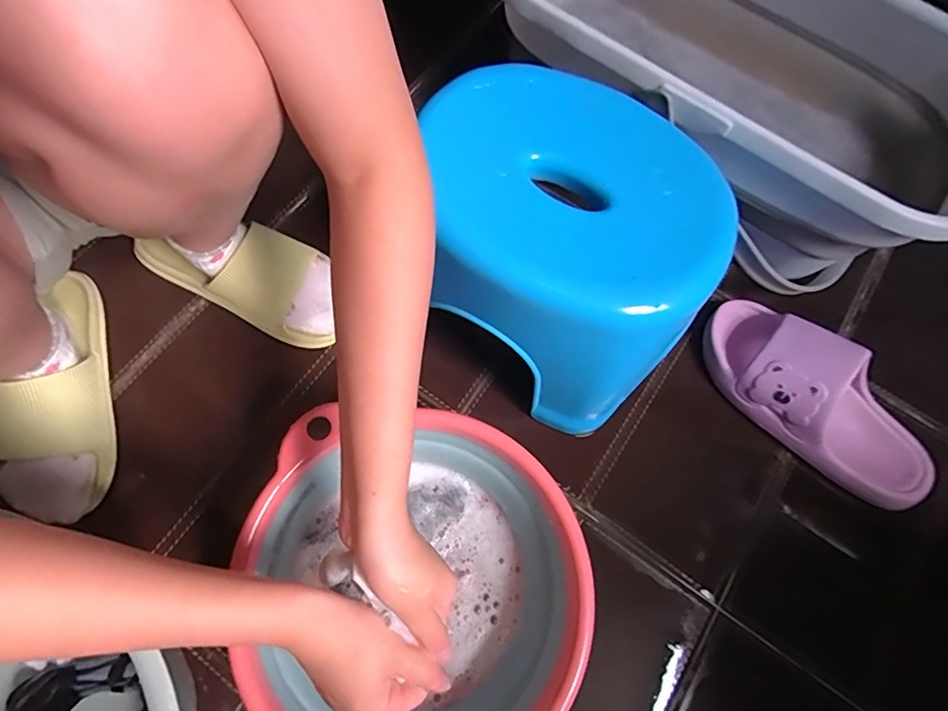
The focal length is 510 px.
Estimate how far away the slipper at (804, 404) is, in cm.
52.6
